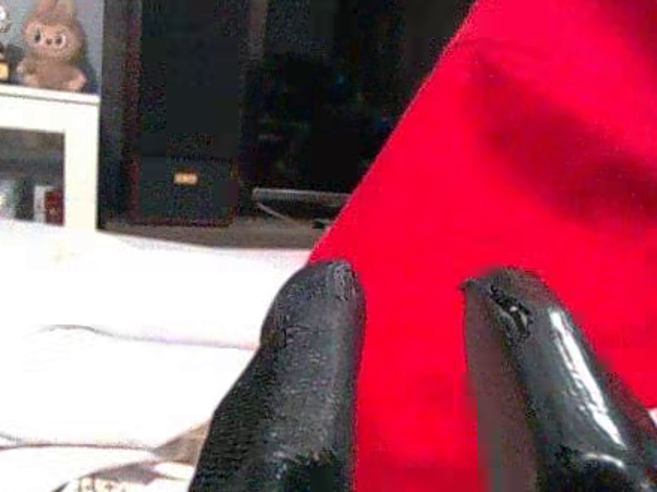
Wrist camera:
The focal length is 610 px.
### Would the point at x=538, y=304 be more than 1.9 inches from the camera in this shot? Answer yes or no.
Yes

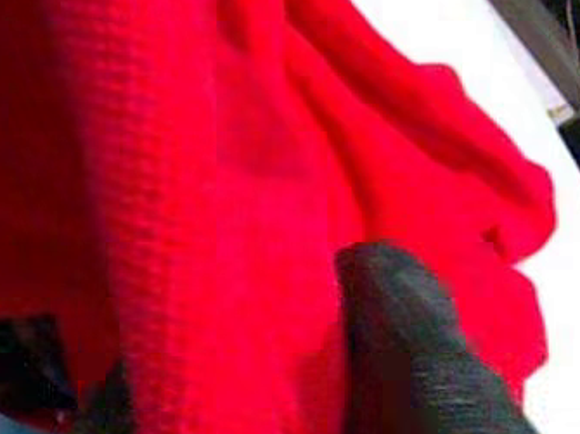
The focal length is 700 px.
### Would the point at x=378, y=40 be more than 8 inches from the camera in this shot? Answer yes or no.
Yes

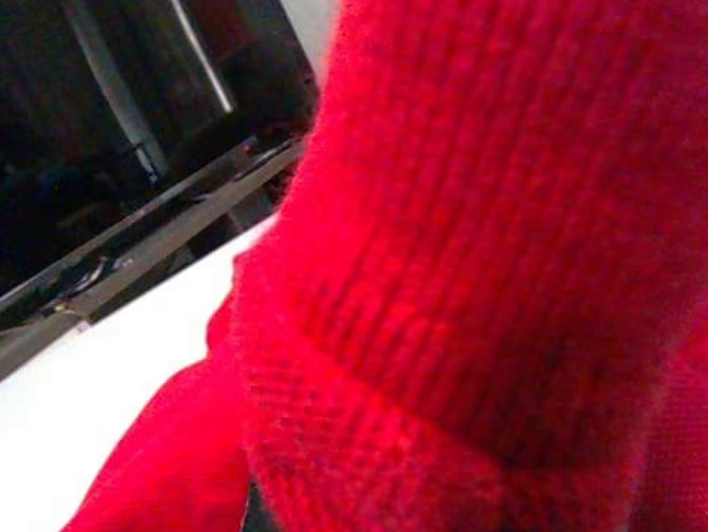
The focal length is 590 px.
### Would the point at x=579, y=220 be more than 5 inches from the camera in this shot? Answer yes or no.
No

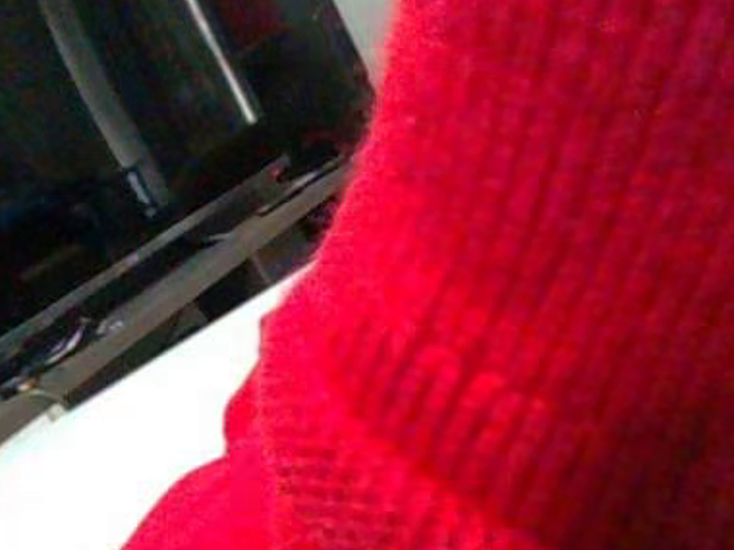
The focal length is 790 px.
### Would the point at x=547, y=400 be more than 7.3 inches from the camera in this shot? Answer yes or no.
No

